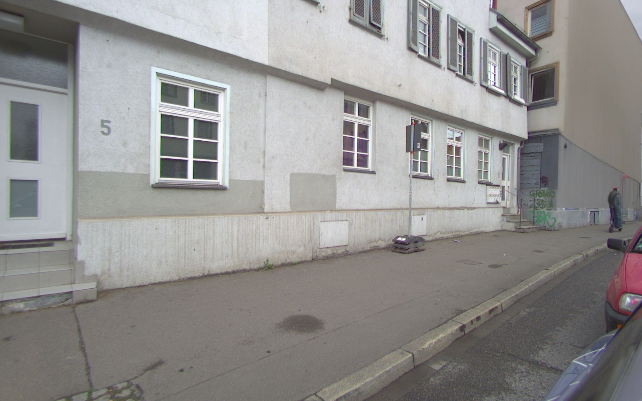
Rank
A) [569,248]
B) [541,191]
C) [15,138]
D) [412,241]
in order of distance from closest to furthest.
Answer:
[15,138] < [412,241] < [569,248] < [541,191]

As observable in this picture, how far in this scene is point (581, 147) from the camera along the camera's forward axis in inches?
556

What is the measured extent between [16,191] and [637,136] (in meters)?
24.2

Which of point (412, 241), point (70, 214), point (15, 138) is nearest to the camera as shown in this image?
point (70, 214)

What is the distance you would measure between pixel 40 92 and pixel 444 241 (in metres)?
9.27

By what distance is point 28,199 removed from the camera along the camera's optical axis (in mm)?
4713

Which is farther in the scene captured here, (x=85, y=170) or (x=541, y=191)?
(x=541, y=191)

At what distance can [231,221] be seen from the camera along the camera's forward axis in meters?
5.48

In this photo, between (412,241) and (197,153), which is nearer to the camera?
(197,153)

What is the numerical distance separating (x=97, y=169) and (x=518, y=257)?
8.08m

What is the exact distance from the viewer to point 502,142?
12.5 metres

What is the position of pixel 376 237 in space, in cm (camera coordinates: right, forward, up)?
(141, 787, -93)

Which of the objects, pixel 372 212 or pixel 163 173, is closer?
pixel 163 173

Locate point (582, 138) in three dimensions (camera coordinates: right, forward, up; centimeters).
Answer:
(1116, 1395, 235)

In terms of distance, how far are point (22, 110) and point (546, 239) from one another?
13.1 m

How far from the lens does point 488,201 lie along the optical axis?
11878mm

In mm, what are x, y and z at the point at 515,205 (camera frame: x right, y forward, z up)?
(8112, 13518, -331)

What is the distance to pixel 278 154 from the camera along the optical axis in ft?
20.4

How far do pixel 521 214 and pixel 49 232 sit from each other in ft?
47.5

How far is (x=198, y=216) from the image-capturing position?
201 inches

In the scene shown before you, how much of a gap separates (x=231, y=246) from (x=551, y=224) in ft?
44.2

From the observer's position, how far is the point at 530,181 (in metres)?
14.2

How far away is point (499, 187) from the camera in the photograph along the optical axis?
12.4 metres
